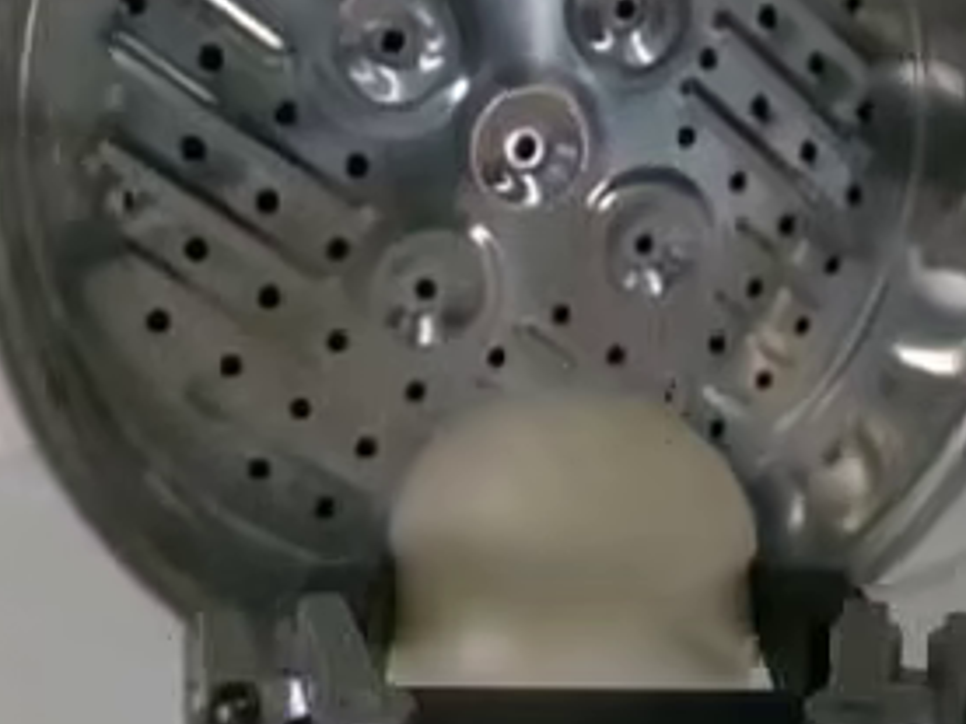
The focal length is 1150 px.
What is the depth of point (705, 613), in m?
0.23
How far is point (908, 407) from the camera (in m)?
0.35
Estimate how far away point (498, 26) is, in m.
0.33
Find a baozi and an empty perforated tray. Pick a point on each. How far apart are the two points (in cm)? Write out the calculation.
Baozi: pixel (575, 536), depth ≈ 22.7 cm
Empty perforated tray: pixel (526, 117), depth ≈ 33.9 cm
Difference in the image plane ≈ 10.2 cm
Depth difference = 33.9 - 22.7 = 11.2 cm
Distance = sqrt(difference in the image plane^2 + depth difference^2) = sqrt(10.2^2 + 11.2^2) = 15.1 cm
